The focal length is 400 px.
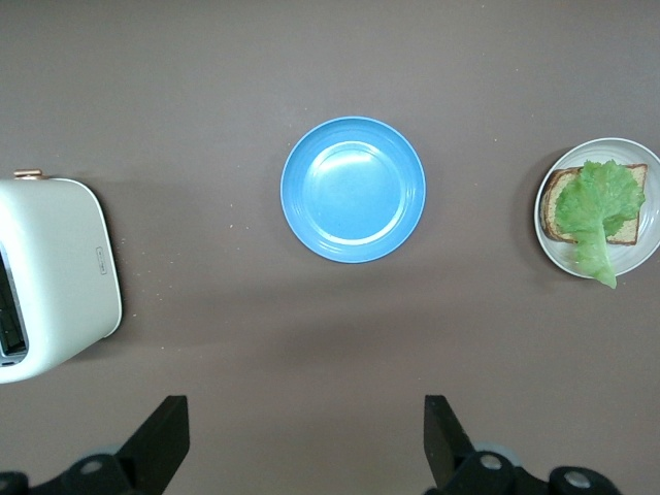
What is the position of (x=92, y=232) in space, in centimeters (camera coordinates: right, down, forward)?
(-31.8, -2.5, 52.3)

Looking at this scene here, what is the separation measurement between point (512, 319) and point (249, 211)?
424 millimetres

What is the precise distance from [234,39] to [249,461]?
0.63 m

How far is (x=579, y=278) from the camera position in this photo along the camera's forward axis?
59.6 centimetres

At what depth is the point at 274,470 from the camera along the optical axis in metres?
0.63

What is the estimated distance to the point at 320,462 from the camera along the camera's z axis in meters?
0.63

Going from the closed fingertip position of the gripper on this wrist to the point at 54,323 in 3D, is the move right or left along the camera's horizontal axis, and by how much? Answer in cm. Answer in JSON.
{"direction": "left", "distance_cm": 29.8}

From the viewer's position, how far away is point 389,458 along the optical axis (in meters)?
0.63

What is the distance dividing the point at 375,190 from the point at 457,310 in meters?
0.22

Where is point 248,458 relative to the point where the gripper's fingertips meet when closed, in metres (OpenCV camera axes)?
(-0.125, 0.266, 0.466)

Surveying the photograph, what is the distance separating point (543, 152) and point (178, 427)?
1.940 feet

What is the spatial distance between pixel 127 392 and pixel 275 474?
26.7 centimetres

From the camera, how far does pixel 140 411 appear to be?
0.61 m

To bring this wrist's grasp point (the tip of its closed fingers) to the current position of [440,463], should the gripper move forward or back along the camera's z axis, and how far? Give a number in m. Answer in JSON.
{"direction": "back", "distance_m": 0.039}

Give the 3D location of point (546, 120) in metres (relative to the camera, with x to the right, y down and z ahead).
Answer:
(0.300, -0.186, 0.560)

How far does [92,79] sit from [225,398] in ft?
1.62

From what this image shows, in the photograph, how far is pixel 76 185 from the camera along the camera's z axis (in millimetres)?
537

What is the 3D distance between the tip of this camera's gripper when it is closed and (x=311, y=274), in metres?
0.42

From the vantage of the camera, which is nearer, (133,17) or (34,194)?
(34,194)

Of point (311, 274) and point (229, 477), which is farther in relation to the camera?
point (229, 477)

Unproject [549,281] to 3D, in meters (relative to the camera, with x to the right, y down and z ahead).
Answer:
(0.324, 0.044, 0.595)

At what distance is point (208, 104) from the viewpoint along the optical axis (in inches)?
21.57

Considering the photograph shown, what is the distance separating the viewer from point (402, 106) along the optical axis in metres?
0.55

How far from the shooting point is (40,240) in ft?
1.41

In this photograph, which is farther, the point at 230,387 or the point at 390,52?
the point at 230,387

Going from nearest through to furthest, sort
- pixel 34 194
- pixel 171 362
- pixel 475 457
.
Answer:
pixel 475 457 < pixel 34 194 < pixel 171 362

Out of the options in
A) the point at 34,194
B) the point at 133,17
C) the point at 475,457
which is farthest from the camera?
the point at 133,17
